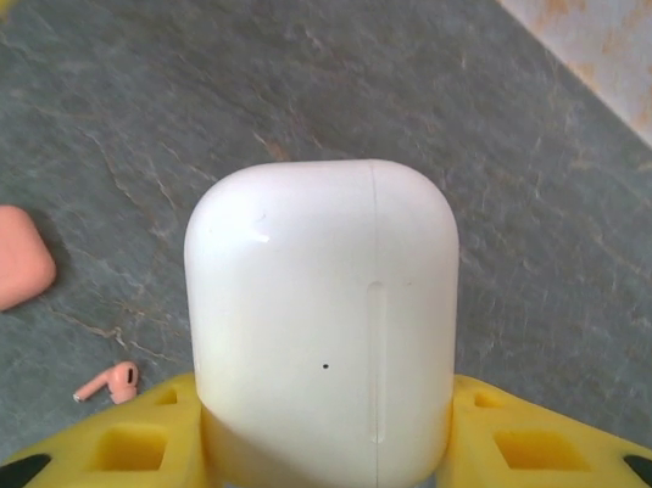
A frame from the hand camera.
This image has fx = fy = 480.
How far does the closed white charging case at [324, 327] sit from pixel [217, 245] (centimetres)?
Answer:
Roughly 2.0 centimetres.
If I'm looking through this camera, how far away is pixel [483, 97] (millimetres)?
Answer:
Roughly 415 millimetres.
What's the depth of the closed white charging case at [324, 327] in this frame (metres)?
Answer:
Roughly 0.070 metres.
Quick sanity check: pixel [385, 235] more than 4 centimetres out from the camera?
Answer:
Yes.
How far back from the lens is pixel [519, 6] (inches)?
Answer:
Roughly 19.3 inches.
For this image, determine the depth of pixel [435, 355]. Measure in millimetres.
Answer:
Roughly 72 millimetres.
